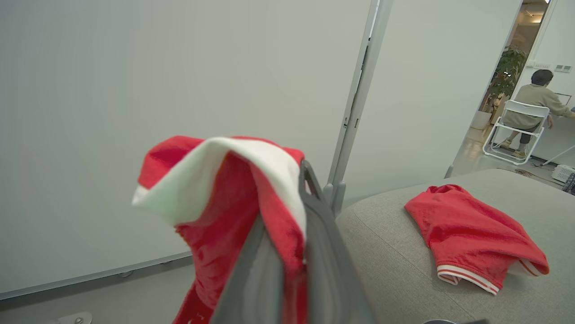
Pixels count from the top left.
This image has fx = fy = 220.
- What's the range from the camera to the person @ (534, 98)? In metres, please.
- 2.467 metres
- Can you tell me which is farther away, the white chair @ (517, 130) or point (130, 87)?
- the white chair @ (517, 130)
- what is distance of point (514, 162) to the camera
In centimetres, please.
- 281.3 centimetres
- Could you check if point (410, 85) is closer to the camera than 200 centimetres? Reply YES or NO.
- YES
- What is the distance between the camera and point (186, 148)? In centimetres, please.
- 8.8 centimetres
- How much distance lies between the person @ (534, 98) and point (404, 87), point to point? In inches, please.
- 118.0 inches
